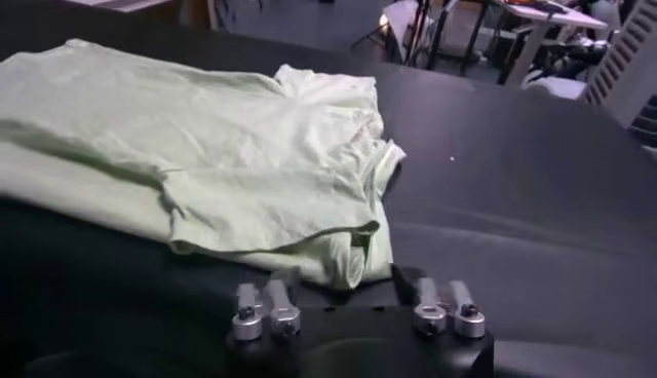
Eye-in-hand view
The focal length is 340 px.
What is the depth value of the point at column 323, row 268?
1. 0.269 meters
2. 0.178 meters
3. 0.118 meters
1. 0.269 meters
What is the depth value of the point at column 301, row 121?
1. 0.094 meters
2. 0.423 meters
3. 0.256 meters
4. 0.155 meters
2. 0.423 meters
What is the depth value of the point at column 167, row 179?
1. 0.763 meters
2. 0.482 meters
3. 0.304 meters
3. 0.304 meters
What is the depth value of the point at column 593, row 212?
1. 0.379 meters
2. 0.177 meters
1. 0.379 meters
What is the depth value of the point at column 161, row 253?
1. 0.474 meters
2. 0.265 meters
2. 0.265 meters
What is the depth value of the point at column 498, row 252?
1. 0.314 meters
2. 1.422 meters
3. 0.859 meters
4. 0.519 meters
1. 0.314 meters
